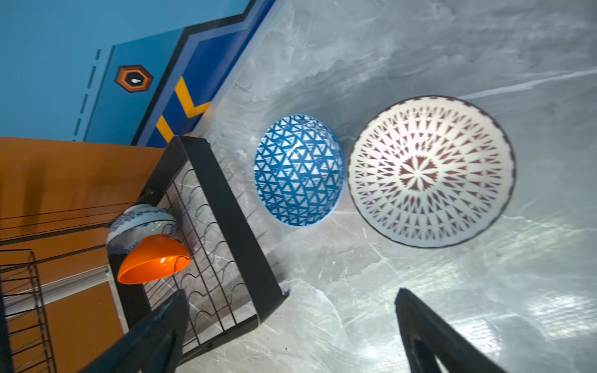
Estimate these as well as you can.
(1) In the photo, does the lattice bowl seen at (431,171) appear to the left of the hand?
A. No
B. Yes
Solution: A
(2) What is the projected distance from the fingertips to the lattice bowl along the approach direction?
A. 12.2 cm
B. 5.9 cm
C. 25.2 cm
D. 2.8 cm
Solution: A
